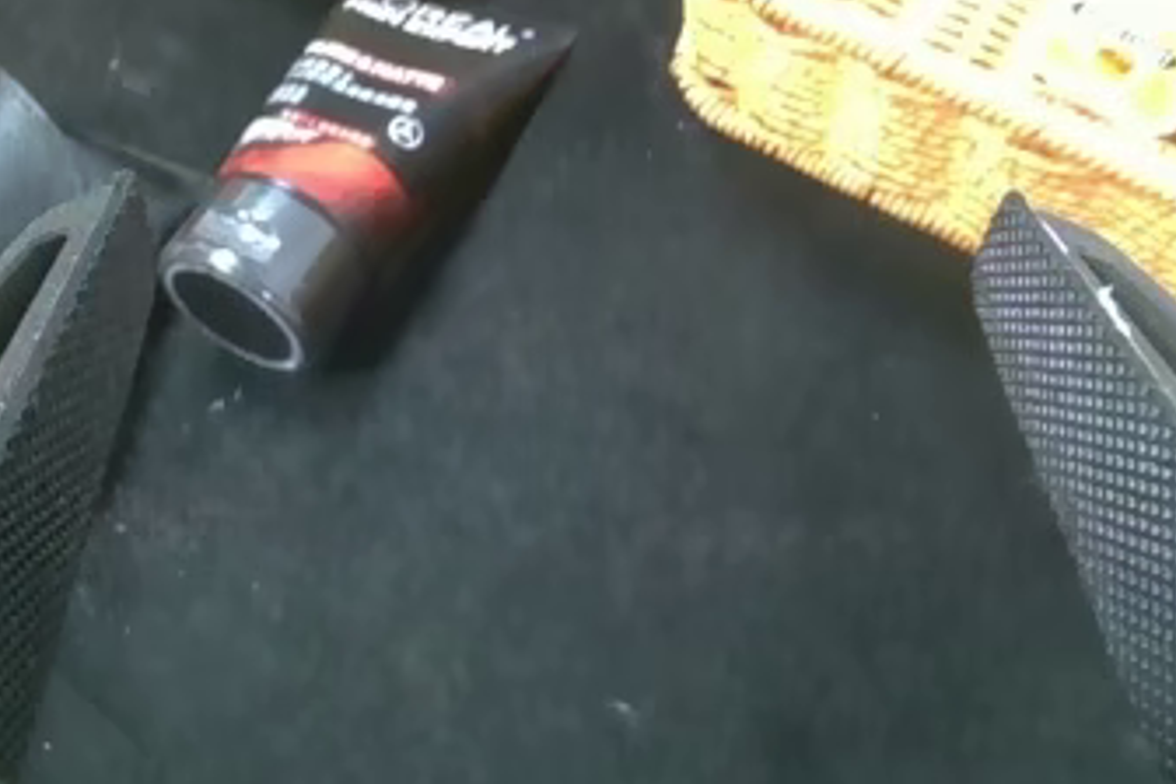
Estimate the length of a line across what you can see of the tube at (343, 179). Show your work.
Real size: about 12.3 cm
Endpoints: (220, 344), (468, 14)
Size in pixels = sqrt((468 - 220)^2 + (344 - 14)^2) = 413 px
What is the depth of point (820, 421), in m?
0.282
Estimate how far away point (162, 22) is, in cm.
36.9
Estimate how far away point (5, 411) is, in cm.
9.1
